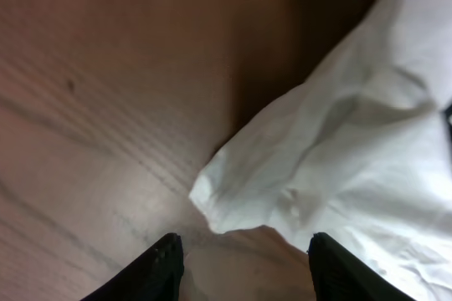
- estimated depth of the white fabric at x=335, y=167 (inches): 7.0
- L/R of the white fabric w.r.t. gripper: right
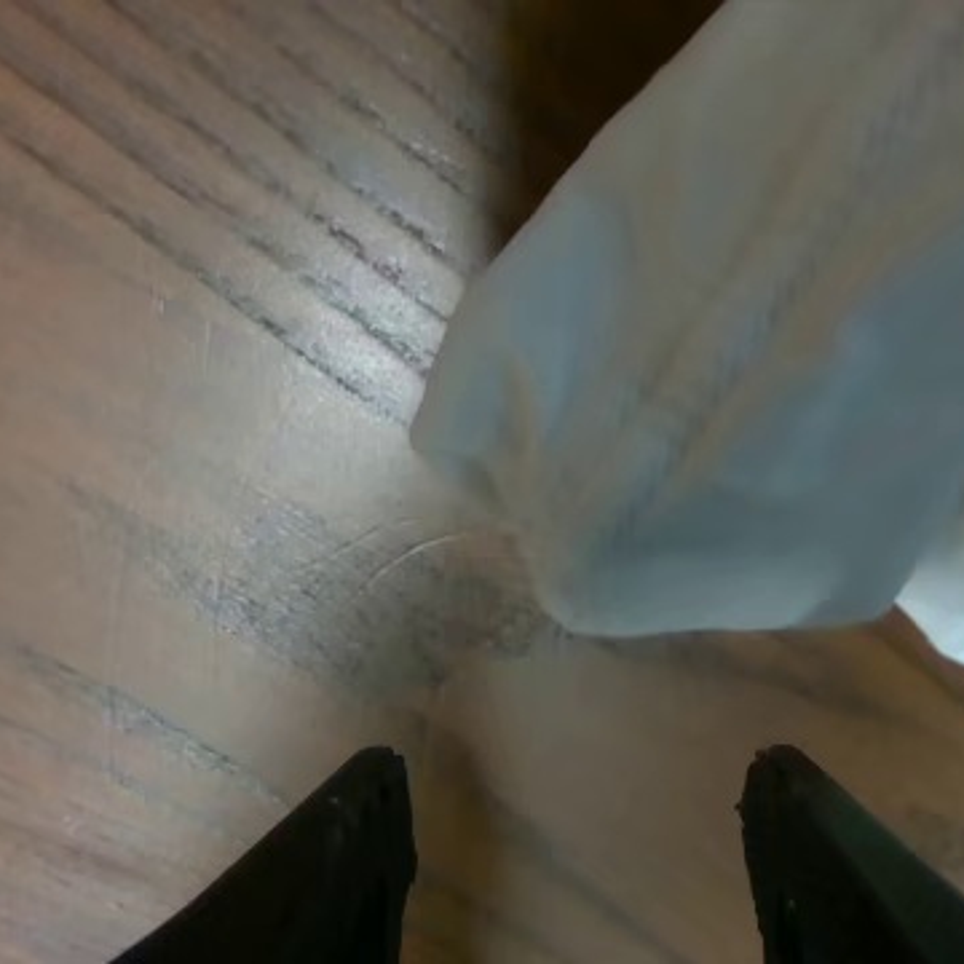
- estimated depth of the white cloth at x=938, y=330 (inches): 2.7
- L/R of the white cloth w.r.t. gripper: right
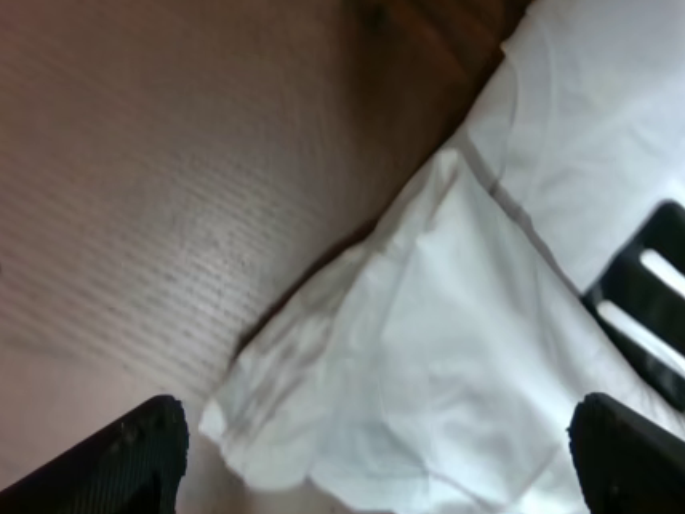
- estimated depth of the white fabric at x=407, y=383 (inches): 9.1
- L/R of the white fabric w.r.t. gripper: right
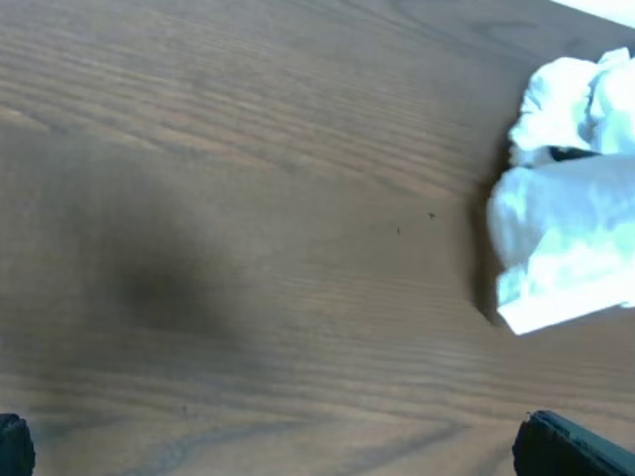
- estimated depth of the white fabric at x=618, y=226 (inches): 13.1
- L/R of the white fabric at x=618, y=226 w.r.t. gripper: right
